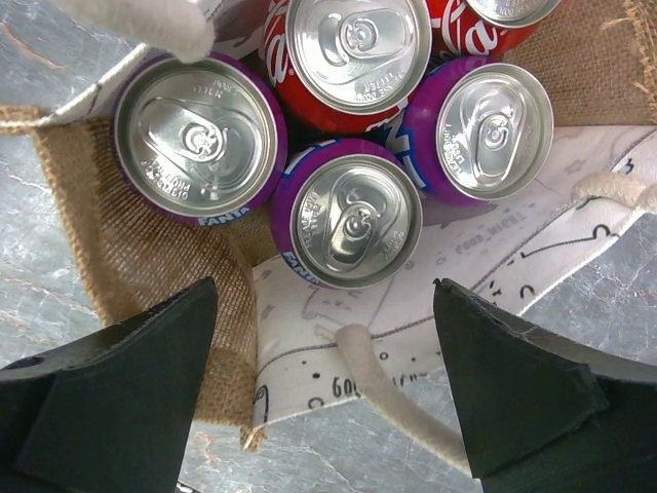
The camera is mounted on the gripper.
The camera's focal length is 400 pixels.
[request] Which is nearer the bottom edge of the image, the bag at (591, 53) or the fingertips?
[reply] The fingertips are nearer the bottom of the image than the bag at (591, 53).
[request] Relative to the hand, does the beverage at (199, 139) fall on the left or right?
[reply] For the beverage at (199, 139), it's left.
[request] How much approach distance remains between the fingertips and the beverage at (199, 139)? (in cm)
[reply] Roughly 3.5 cm.
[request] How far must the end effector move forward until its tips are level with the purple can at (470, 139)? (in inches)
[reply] Still 2.1 in.
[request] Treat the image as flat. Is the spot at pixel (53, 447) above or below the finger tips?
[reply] The spot at pixel (53, 447) appears below the finger tips in the image.
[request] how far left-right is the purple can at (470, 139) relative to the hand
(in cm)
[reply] My estimate is 5.9 cm to the right.
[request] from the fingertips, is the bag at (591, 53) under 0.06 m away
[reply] no
